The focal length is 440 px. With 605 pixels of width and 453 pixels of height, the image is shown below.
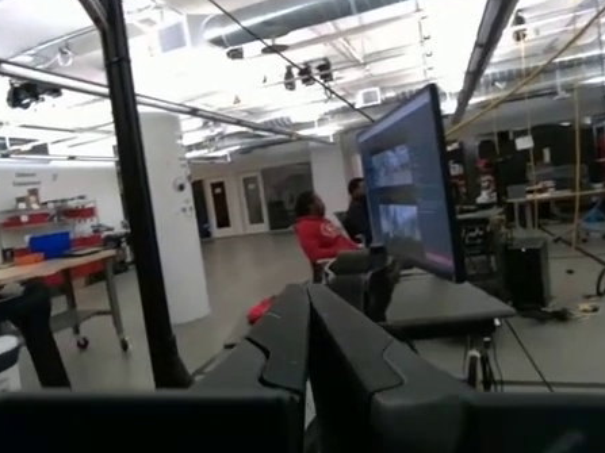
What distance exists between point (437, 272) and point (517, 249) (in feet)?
10.307

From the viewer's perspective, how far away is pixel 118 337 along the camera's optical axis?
3969 mm

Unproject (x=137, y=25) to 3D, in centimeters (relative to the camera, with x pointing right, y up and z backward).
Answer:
(-136.7, 166.7, -351.3)

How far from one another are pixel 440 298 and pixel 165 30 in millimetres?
3322

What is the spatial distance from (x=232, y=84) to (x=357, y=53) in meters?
1.420

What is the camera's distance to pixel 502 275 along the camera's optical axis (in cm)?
389.7

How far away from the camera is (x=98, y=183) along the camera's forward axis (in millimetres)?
5542

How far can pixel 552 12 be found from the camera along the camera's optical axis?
4609 millimetres

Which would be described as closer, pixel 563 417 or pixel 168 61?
pixel 563 417

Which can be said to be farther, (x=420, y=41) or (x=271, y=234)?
(x=271, y=234)

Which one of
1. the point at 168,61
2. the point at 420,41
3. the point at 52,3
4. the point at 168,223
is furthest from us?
the point at 420,41

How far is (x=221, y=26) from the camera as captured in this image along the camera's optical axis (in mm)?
3536

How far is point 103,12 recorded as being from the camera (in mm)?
663

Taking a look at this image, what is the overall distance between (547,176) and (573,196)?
359 mm

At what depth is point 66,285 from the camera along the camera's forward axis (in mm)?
4043

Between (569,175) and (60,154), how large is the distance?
613.0 cm

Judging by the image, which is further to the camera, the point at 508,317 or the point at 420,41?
the point at 420,41

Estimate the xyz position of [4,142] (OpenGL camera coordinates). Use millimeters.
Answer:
(-3555, 1002, -4930)

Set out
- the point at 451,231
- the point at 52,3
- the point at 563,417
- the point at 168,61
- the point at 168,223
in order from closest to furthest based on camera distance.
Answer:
the point at 563,417
the point at 451,231
the point at 52,3
the point at 168,61
the point at 168,223

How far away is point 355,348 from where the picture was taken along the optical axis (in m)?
0.072

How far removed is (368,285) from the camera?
1.631 ft

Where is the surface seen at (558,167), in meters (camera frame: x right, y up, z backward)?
(2.966, 0.694, -5.382)

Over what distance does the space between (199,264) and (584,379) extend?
3303 mm
